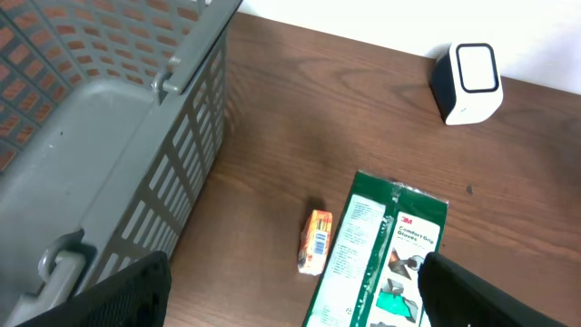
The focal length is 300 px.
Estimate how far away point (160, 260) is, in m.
0.09
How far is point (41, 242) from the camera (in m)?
0.37
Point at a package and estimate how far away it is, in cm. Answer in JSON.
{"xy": [315, 235], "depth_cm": 36.4}
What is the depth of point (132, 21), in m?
0.34
